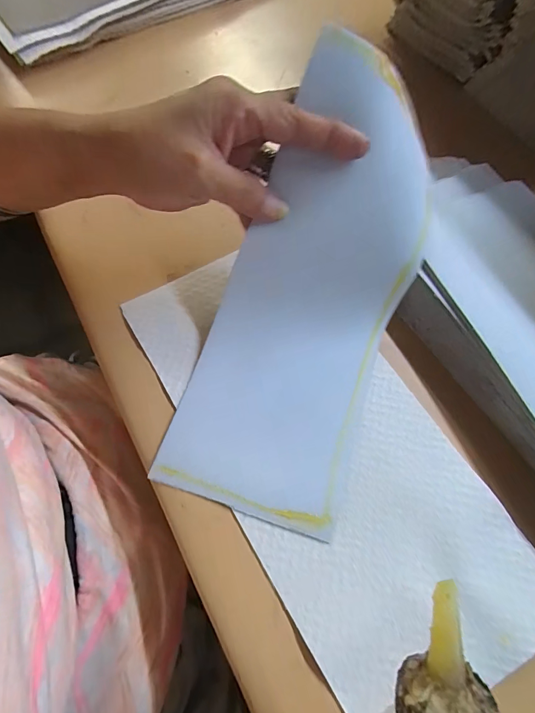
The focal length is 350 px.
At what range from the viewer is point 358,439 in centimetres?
21.3

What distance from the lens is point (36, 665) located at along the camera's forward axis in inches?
5.99

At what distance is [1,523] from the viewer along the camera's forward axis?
152 mm

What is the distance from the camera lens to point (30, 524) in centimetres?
17.7

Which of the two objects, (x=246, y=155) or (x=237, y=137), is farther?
(x=246, y=155)

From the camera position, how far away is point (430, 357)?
0.237m

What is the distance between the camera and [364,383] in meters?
0.225

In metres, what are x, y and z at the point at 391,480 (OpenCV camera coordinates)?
(0.072, 0.073, 0.206)

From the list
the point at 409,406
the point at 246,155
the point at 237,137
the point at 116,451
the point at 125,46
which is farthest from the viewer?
the point at 125,46

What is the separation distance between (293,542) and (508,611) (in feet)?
0.377

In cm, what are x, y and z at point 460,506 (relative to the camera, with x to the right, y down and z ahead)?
(10.9, 8.5, 20.0)

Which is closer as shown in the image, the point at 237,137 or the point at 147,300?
the point at 237,137

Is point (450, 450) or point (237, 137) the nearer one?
point (237, 137)

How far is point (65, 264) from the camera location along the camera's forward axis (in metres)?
0.249

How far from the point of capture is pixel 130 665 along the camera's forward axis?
0.204m

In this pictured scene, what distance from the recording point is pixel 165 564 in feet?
0.740

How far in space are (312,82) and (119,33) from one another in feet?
0.958

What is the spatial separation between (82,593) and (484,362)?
0.268m

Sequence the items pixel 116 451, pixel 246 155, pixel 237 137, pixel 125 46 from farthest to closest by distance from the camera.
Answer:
1. pixel 125 46
2. pixel 116 451
3. pixel 246 155
4. pixel 237 137

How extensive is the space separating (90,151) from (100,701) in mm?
292

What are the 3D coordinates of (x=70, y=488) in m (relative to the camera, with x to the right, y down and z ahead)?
(-0.123, 0.083, 0.222)

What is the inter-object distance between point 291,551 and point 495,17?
1.378 ft

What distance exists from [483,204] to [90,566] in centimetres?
33.6
